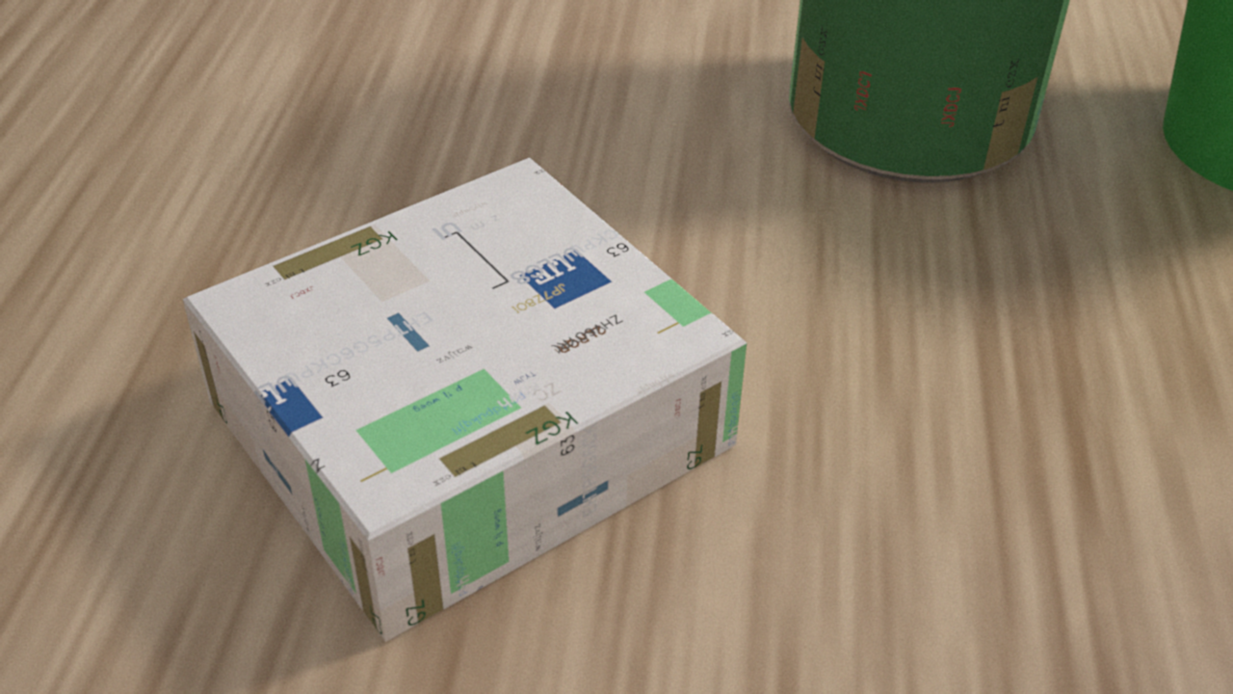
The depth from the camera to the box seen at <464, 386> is 25.5 centimetres.
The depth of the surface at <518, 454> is 24.2 centimetres.
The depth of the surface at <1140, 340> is 31.1 centimetres.
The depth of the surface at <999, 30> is 32.1 centimetres.
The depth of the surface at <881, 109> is 33.8 centimetres.
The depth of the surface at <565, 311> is 27.0 centimetres.
